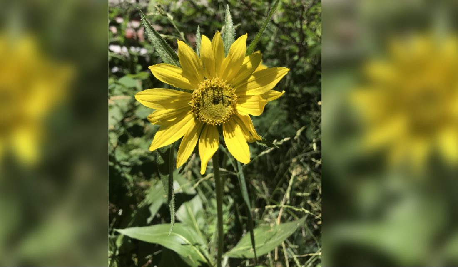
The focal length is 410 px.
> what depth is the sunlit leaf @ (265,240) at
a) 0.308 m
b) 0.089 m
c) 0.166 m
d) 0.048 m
a
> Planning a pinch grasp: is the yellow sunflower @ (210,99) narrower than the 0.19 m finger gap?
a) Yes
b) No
a
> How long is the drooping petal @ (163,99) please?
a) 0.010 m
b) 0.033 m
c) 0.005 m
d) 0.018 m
b
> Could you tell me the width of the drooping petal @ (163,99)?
0.012 m
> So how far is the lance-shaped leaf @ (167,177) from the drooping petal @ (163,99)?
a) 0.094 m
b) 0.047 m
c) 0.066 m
b
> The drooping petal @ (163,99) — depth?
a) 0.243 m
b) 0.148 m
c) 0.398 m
a
